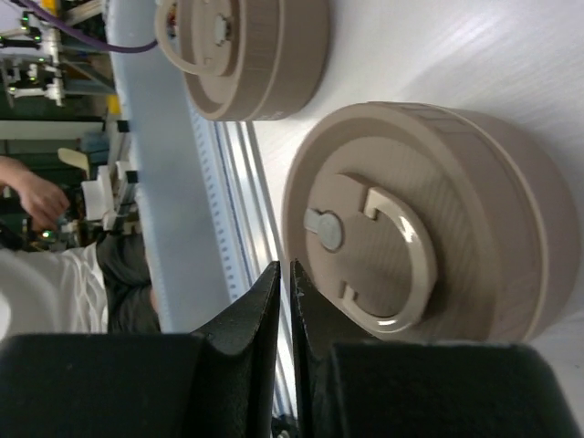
pixel (x=17, y=119) depth (cm):
511
pixel (x=430, y=239) depth (cm):
12
pixel (x=112, y=238) depth (cm):
100
pixel (x=420, y=228) depth (cm):
12
pixel (x=265, y=110) depth (cm):
24
pixel (x=426, y=67) depth (cm):
17
camera range to pixel (x=103, y=256) (cm):
100
